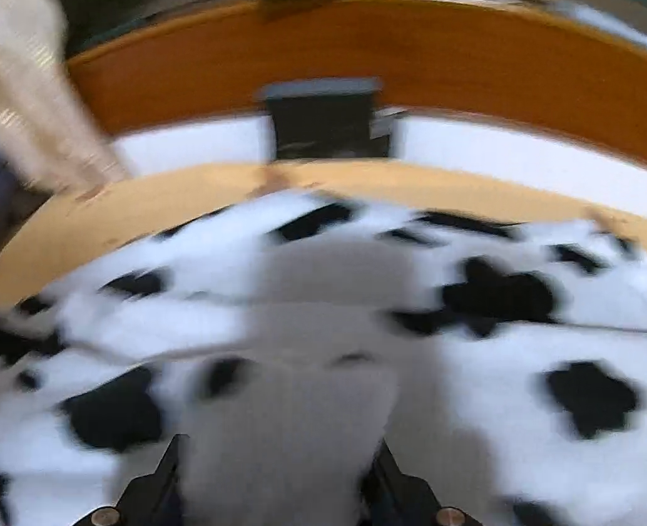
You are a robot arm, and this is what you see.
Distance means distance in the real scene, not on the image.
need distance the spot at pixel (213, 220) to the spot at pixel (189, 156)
7.2 inches.

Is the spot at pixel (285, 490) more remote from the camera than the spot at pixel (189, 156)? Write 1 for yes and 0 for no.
0

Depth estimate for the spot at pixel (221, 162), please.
14.4 inches.

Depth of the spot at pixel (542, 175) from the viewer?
12.7 inches.

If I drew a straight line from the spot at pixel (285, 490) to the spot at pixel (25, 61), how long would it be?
18.2 inches.

